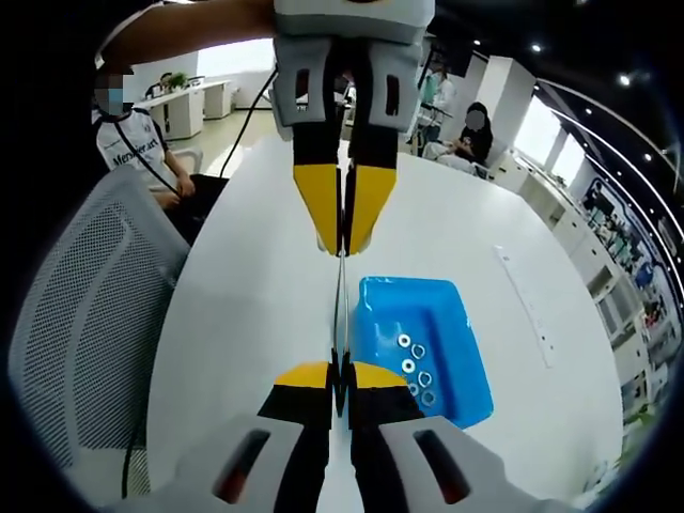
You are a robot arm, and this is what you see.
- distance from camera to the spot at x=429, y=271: 333 mm.
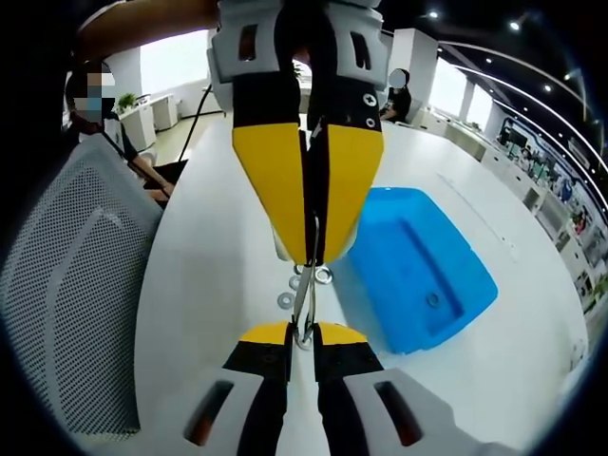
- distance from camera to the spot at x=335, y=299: 172 mm.
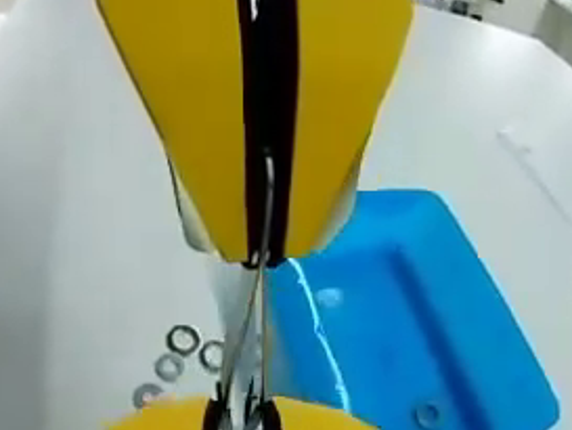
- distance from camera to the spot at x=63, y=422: 175 mm.
